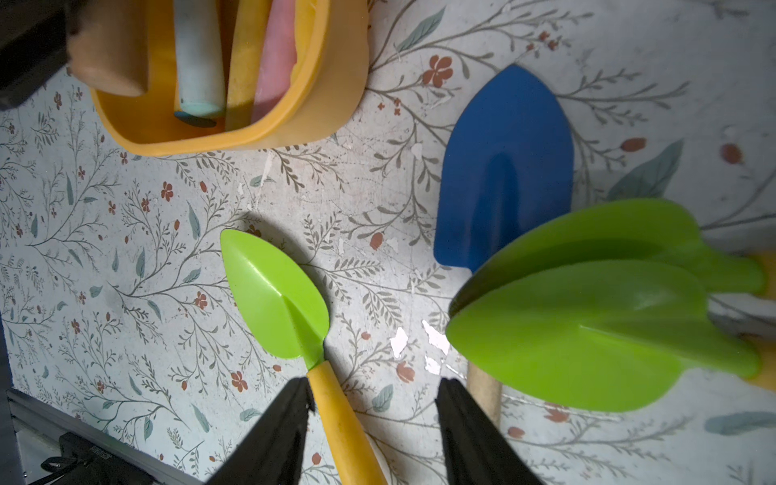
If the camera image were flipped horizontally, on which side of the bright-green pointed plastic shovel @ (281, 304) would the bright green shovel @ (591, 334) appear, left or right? left
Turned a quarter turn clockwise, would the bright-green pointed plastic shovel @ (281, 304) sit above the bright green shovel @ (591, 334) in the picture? yes
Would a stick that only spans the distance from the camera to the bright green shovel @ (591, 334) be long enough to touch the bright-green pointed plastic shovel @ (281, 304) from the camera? no
